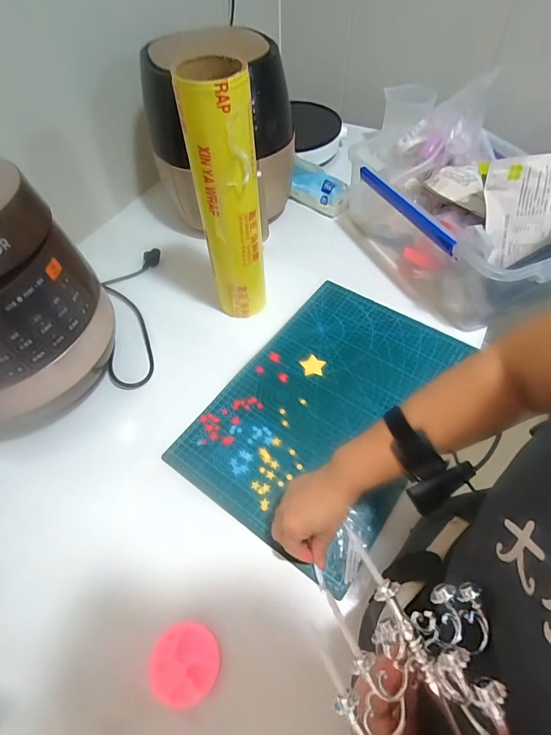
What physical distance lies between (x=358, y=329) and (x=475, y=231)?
233 millimetres

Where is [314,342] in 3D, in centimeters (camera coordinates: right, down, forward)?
(6.8, -4.4, 67.8)

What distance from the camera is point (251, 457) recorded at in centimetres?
55.1

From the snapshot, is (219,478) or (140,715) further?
(219,478)

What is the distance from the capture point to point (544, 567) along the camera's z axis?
0.210 m

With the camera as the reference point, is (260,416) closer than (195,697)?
No

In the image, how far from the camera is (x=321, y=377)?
635 mm

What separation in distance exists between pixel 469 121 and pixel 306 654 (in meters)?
0.912

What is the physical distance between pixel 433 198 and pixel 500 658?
702 millimetres

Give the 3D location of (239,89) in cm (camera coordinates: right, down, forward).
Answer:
(-4.1, -31.9, 44.5)

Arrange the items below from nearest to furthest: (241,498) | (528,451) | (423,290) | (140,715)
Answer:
(528,451) → (140,715) → (241,498) → (423,290)

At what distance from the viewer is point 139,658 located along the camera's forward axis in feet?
1.374

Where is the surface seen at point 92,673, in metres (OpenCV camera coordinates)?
(-0.194, 0.324, 0.411)

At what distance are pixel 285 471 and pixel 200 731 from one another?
0.919 feet

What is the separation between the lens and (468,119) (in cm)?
73.7

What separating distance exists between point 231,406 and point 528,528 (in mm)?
439

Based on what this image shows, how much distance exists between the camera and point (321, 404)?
0.600 m

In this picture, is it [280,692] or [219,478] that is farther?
[219,478]

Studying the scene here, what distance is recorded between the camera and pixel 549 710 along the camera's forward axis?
0.623ft

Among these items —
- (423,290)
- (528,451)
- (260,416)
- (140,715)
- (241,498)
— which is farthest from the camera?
(423,290)

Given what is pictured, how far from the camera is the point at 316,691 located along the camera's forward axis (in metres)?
0.414

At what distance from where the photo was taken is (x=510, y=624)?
229mm

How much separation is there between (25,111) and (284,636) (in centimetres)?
96.2
